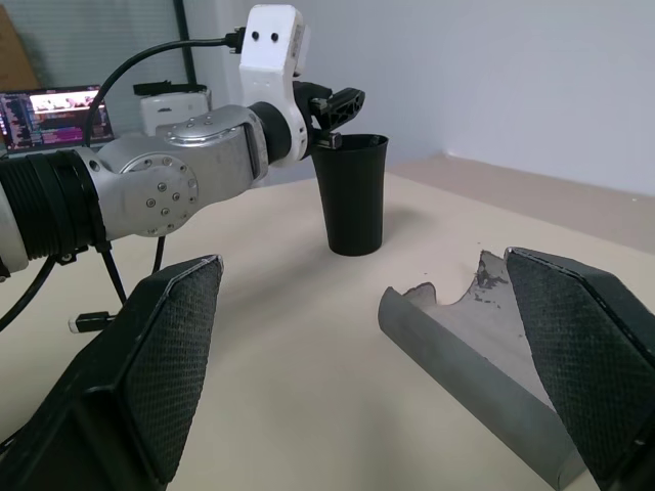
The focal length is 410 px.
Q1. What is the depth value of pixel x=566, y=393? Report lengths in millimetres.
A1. 76

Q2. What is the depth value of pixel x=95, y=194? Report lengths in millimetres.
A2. 216

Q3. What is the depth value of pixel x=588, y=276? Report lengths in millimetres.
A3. 73

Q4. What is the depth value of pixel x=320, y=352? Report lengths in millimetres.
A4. 291

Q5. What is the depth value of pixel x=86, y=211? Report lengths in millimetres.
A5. 217

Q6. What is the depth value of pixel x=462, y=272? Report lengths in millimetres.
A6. 382

